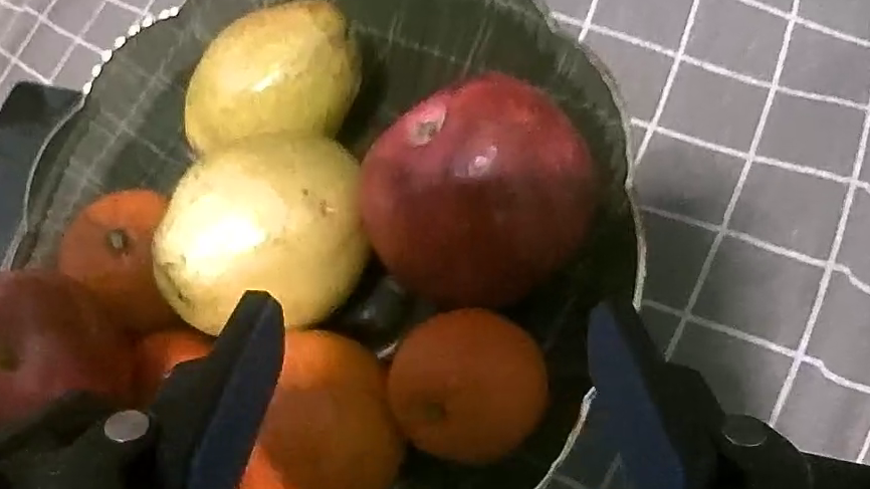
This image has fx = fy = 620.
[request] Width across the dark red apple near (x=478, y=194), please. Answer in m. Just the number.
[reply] 0.067
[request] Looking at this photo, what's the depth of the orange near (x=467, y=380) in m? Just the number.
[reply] 0.152
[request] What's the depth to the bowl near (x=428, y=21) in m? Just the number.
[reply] 0.245
